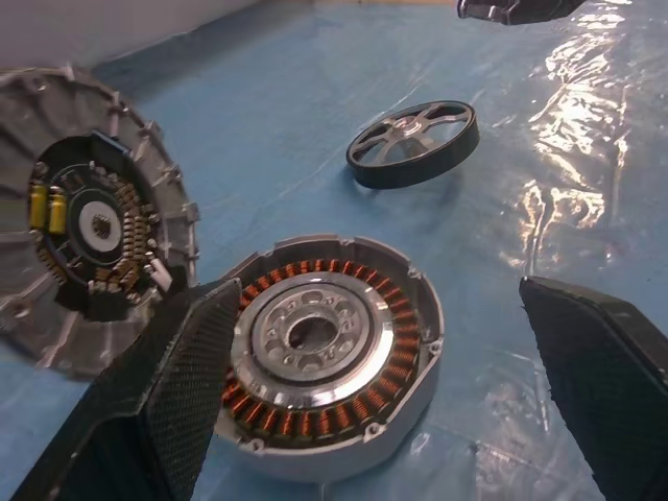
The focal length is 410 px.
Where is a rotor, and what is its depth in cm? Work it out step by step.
Pixel: (407, 172)
Endpoints: (349, 166), (477, 124)
Apparent span = √((477 - 349)² + (166 - 124)²) = 135 px
True span ≈ 7.9 cm
Distance from the camera = focal length · true span / apparent span = 410 · 7.9 / 135 = 24.0 cm
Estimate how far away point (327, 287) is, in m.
0.16
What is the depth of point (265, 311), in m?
0.16
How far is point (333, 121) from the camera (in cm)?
33.9
